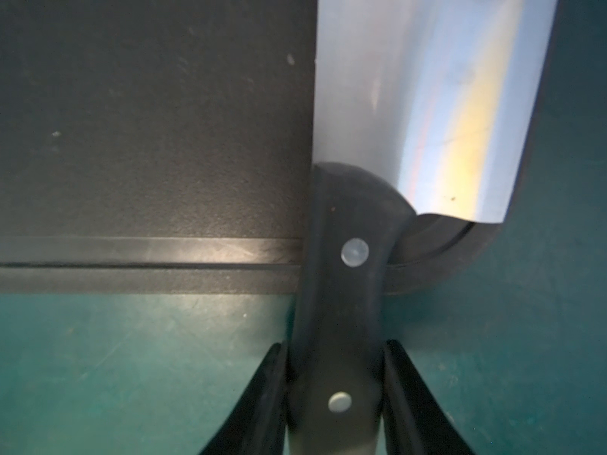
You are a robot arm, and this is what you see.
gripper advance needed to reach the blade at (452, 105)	16 mm
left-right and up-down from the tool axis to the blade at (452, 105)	right by 31 mm, up by 83 mm
